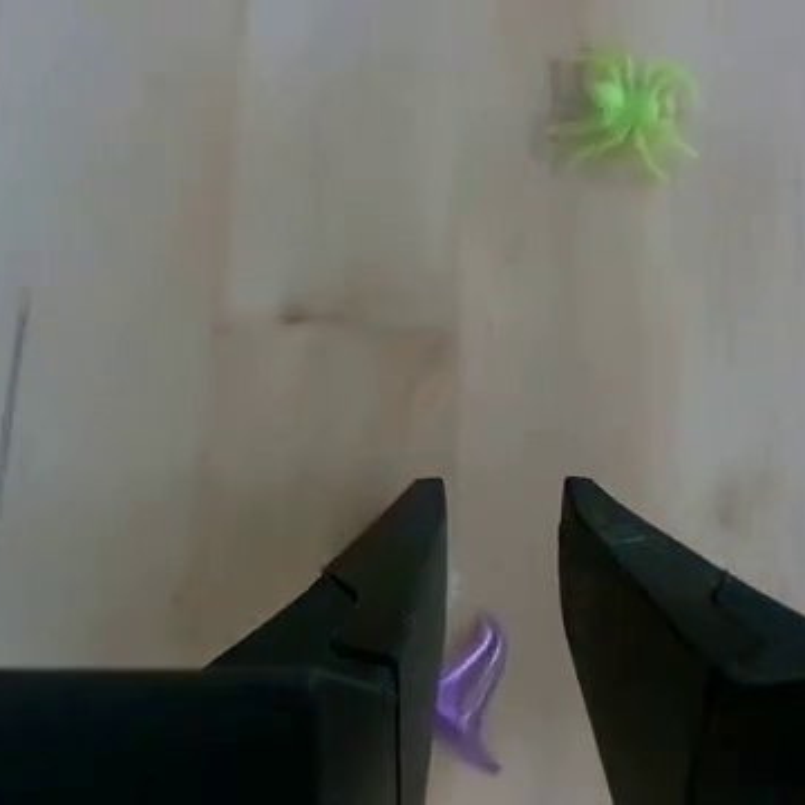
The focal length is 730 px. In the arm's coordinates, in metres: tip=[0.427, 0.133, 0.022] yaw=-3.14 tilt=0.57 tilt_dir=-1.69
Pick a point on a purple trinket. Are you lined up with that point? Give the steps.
Purple trinket: at (468, 678)
Where the gripper would land: (494, 527)
Error right in the picture ≈ -0.005 m
Error up in the picture ≈ -0.027 m
Picture right, in the arm's axes = (cos(yaw), sin(yaw)) = (cos(-3.14), sin(-3.14)) = (-1.000, -0.002)
Picture up, in the arm's axes = (-sin(yaw), cos(yaw)) = (0.002, -1.000)
Move = error right × picture right + error up × picture up = -0.005 × (-1.000, -0.002) + (-0.027) × (0.002, -1.000) = (0.005, 0.027) m
Goal = tip + move = (0.427, 0.133) + (0.005, 0.027) = (0.432, 0.160) m
Length of the move = √(0.005² + 0.027²) = 0.027 m
Lined up (within 0.02 m)? 0.027 ≥ 0.02, so no
